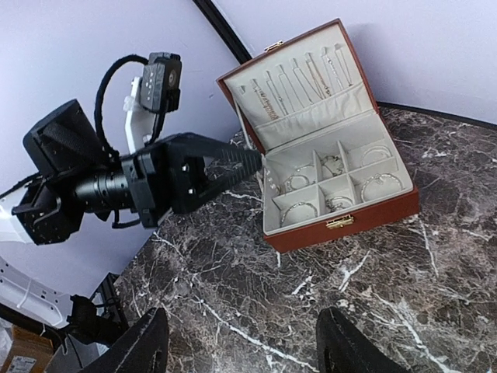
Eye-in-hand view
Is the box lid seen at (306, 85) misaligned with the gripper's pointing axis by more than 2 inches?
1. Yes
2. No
1.
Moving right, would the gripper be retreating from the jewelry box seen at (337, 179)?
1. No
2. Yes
1.
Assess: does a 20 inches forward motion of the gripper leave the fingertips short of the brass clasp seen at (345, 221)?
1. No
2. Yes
1.
